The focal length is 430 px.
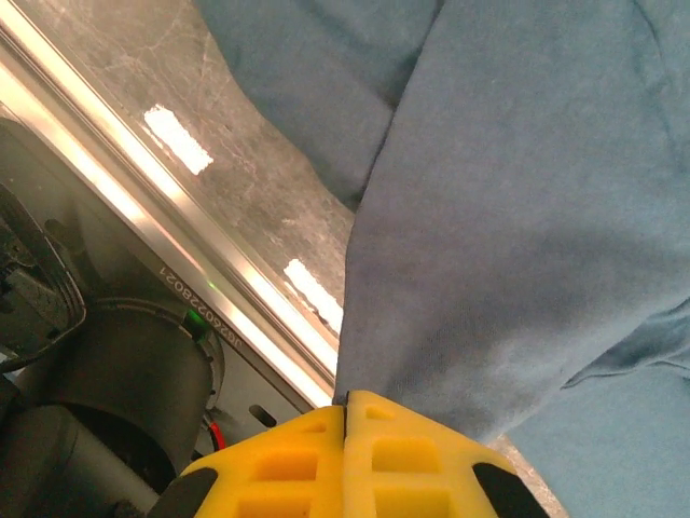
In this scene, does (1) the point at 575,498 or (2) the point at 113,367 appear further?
(1) the point at 575,498

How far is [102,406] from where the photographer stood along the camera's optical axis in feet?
0.386

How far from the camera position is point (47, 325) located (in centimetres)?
17.0

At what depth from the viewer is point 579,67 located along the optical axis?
14.9 centimetres

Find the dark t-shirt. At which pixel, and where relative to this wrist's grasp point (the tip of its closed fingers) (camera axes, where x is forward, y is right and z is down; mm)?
(518,216), offset (72, 69, -52)

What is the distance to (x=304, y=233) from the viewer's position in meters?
0.169

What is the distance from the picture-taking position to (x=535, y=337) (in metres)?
0.168

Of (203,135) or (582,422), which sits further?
(582,422)

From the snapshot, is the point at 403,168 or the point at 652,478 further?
the point at 652,478

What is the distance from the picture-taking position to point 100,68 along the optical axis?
14.1 centimetres

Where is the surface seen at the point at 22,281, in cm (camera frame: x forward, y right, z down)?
(16.2, -12.3, 0.8)

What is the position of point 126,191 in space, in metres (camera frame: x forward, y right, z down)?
(0.158, -0.080, -0.026)

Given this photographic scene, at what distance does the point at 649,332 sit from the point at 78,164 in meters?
0.243

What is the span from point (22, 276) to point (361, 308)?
132 mm

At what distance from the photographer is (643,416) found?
0.211m

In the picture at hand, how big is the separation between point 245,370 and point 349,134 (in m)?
0.110

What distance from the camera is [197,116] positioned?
0.149m

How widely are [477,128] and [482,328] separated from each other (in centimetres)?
7.7
